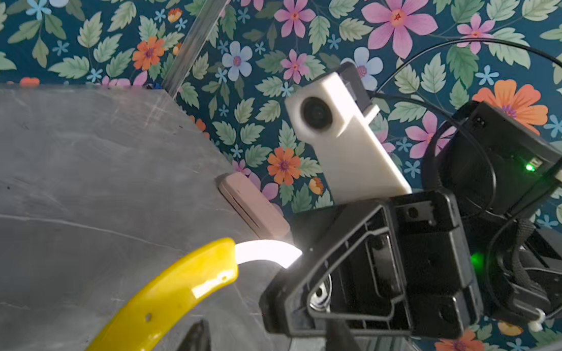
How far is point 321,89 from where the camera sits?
0.623ft

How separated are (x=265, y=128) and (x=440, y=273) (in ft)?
2.206

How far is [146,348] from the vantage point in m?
0.121

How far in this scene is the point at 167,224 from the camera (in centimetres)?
55.9

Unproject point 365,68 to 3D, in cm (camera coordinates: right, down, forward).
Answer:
(17.3, -21.0, 70.2)

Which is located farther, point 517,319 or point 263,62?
point 263,62

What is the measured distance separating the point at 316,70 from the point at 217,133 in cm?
30.7

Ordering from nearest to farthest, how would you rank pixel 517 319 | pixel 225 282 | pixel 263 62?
pixel 225 282, pixel 517 319, pixel 263 62

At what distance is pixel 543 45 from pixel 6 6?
862 mm

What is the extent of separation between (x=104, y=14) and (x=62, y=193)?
13.40 inches

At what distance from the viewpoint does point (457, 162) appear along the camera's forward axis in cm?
23.9

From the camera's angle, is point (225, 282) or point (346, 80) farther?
point (346, 80)

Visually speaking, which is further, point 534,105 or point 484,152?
point 534,105

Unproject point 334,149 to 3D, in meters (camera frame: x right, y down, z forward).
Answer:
(0.032, -0.016, 0.207)

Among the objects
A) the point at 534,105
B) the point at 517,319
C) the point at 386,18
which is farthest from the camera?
the point at 386,18

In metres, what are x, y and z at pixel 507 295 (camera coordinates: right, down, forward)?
(0.155, 0.076, 0.246)

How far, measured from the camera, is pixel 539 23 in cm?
56.7

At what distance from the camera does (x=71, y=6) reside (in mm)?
559

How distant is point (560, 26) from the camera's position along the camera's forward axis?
557 millimetres

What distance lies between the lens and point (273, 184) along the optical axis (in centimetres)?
84.7

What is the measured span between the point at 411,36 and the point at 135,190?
1.881 ft

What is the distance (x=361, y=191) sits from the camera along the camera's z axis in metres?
0.215

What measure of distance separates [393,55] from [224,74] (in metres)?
0.408
